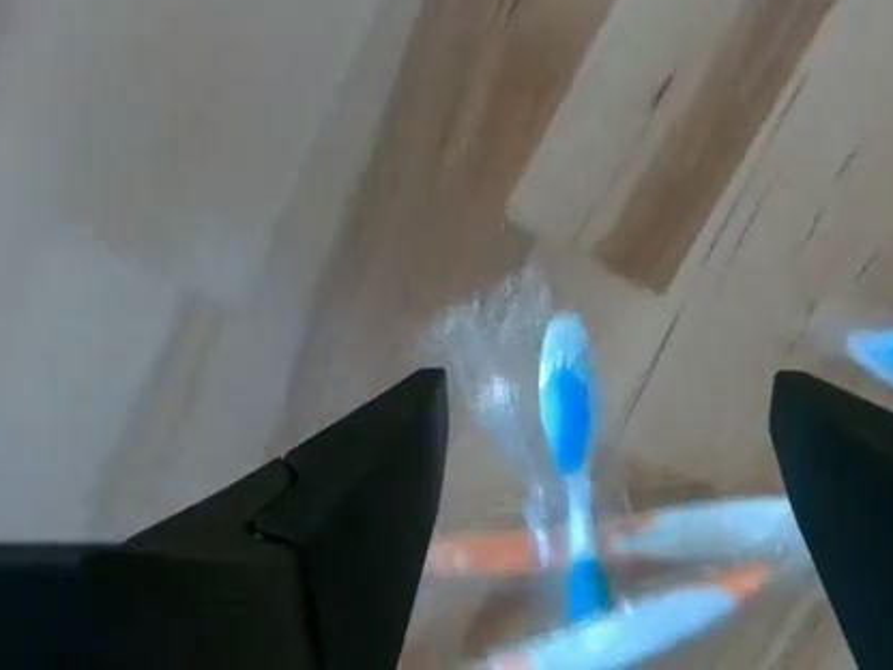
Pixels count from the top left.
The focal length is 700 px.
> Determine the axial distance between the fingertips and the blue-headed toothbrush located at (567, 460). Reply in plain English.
The fingertips would draw level with the blue-headed toothbrush located at (567, 460) after a forward move of 0.054 m.
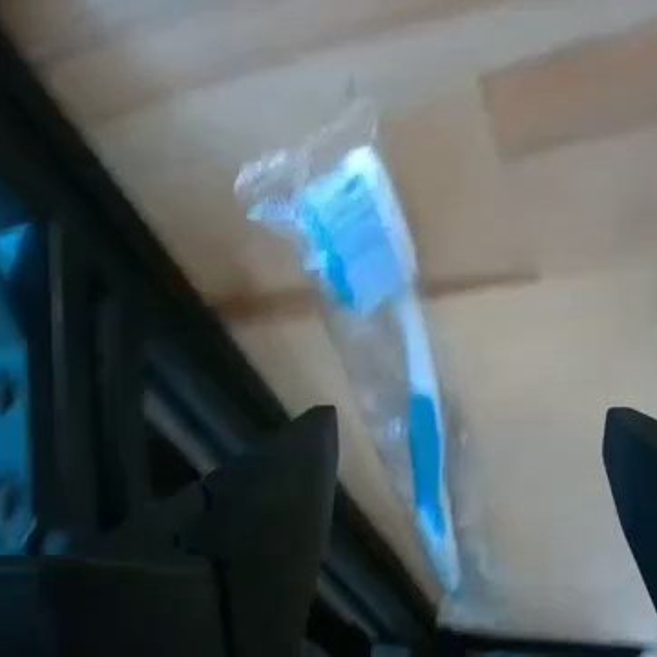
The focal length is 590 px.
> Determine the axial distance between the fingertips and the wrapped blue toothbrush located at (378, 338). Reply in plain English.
The fingertips would draw level with the wrapped blue toothbrush located at (378, 338) after a forward move of 0.031 m.
